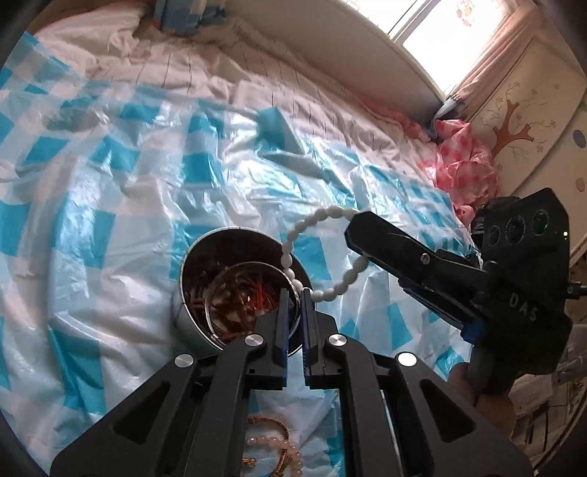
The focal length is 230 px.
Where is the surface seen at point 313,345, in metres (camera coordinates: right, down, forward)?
(0.008, 0.039, 0.076)

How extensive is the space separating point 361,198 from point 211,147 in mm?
247

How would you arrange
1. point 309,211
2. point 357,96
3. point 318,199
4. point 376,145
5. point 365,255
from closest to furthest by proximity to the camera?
point 365,255, point 309,211, point 318,199, point 376,145, point 357,96

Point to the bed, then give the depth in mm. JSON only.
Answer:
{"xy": [227, 62], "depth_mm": 458}

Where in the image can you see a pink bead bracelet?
(279, 445)

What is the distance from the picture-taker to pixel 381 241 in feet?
0.327

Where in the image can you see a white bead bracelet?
(293, 235)

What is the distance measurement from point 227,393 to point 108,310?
11.6 cm

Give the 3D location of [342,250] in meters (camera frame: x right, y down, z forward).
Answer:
(0.064, 0.014, 0.279)

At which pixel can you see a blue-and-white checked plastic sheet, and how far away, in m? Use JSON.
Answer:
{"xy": [110, 206], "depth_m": 0.148}

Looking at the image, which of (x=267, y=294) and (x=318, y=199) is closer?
(x=267, y=294)

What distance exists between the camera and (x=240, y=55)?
0.558 meters

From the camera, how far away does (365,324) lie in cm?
20.1

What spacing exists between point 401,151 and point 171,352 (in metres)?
1.008

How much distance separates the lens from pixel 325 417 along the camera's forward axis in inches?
5.55

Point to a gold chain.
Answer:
(283,468)

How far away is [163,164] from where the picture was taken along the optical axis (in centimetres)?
21.2

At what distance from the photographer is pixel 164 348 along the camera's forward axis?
0.121 meters

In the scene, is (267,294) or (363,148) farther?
(363,148)

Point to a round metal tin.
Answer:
(190, 323)

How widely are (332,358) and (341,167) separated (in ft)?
1.285

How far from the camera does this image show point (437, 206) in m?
0.626

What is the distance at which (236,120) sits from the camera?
0.335 meters
